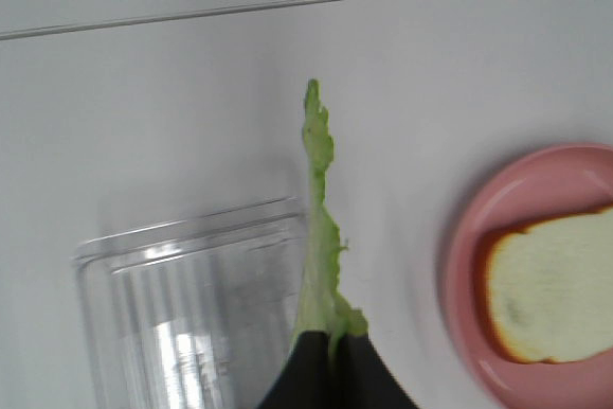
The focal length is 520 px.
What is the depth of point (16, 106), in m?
0.339
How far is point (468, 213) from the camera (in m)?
0.370
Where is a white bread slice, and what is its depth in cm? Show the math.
Position in the image: (570, 296)
Endpoints: (558, 218), (583, 358)
Size in pixels = √((583 − 558)² + (358 − 218)²) = 142 px
True size ≈ 9.9 cm
Depth = focal length × true size / size in pixels = 520 × 9.9 / 142 = 36.3 cm
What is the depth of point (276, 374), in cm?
35.4
